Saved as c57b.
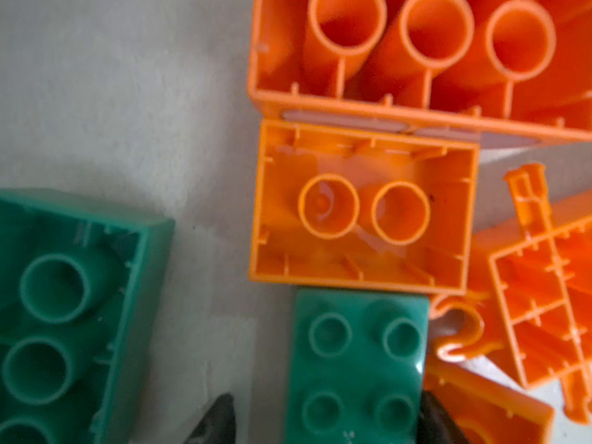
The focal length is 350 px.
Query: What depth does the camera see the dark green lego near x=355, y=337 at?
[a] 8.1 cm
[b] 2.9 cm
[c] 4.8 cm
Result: a
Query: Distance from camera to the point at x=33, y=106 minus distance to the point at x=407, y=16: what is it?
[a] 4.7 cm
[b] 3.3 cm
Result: b
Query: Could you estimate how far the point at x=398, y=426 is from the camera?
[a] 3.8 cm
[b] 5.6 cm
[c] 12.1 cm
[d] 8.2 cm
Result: d
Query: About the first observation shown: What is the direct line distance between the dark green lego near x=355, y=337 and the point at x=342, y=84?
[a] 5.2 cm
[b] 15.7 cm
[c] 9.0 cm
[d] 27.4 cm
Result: a
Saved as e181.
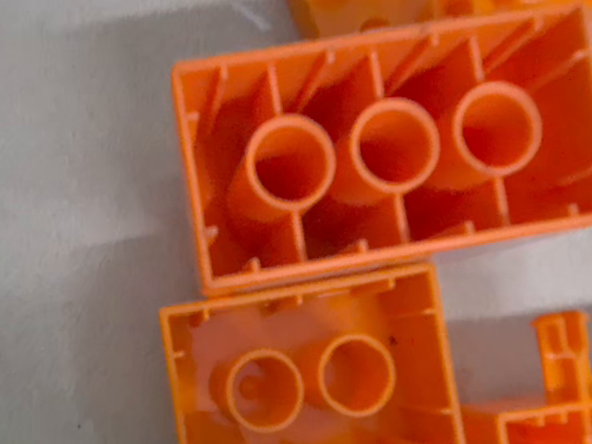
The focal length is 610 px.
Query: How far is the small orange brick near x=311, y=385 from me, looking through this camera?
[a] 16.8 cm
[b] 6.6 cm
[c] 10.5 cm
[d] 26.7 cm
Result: c
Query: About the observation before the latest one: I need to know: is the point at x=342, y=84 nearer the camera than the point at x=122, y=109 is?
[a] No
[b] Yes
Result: b
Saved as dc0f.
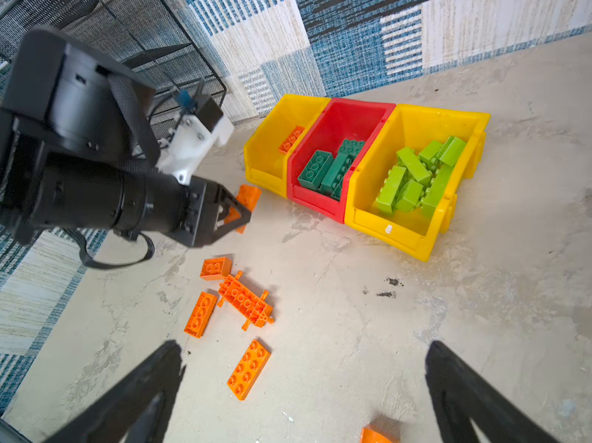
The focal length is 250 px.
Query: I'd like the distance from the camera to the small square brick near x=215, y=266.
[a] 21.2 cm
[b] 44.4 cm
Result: b
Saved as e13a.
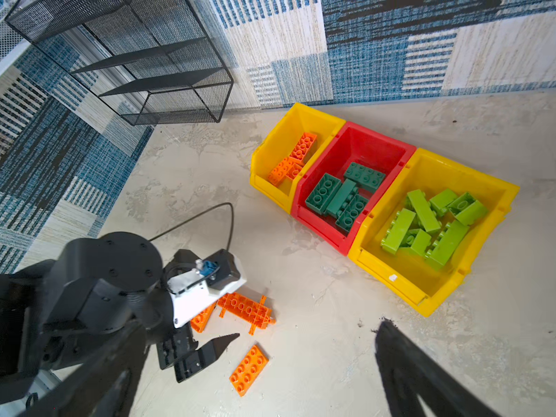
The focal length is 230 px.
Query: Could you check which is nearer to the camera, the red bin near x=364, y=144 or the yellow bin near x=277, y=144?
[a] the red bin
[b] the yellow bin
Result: a
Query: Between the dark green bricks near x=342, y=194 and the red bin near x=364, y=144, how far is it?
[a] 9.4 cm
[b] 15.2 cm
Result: a
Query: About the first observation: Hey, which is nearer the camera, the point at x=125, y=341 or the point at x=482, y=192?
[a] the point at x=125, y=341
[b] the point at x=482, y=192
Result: a
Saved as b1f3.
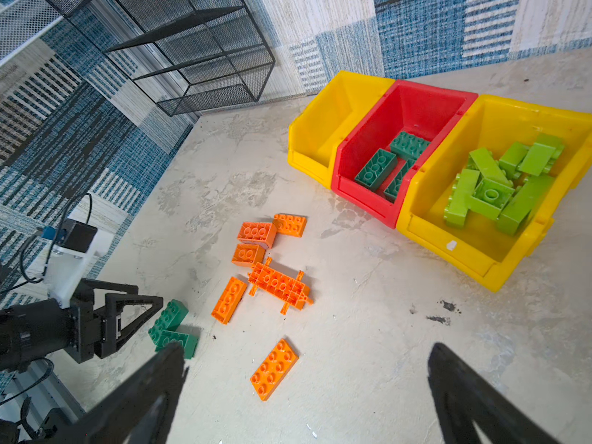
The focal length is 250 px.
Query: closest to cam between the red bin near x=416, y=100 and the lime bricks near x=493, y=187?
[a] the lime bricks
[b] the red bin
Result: a
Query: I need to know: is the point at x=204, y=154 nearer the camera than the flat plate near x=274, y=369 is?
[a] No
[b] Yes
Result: a
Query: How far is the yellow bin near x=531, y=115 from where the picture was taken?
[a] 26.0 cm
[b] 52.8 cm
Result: a
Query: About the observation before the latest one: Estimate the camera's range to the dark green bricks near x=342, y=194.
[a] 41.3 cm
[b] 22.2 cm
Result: a
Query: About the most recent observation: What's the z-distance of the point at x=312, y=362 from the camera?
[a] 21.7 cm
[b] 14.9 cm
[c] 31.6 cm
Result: c
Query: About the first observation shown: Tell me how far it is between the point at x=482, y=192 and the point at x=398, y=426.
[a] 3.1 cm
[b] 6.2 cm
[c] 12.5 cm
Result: b
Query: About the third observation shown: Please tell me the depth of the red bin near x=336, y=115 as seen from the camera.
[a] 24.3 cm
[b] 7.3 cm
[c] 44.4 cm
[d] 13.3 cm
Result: c
